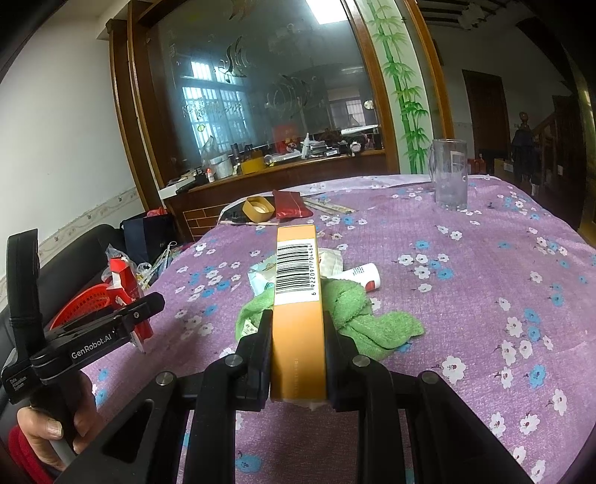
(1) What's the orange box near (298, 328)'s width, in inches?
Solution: Roughly 0.9 inches.
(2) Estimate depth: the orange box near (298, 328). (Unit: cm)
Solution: Looks like 9.8 centimeters.
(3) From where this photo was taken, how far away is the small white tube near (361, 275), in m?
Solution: I'd say 0.240 meters.
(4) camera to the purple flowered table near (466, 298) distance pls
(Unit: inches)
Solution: Roughly 7.9 inches.
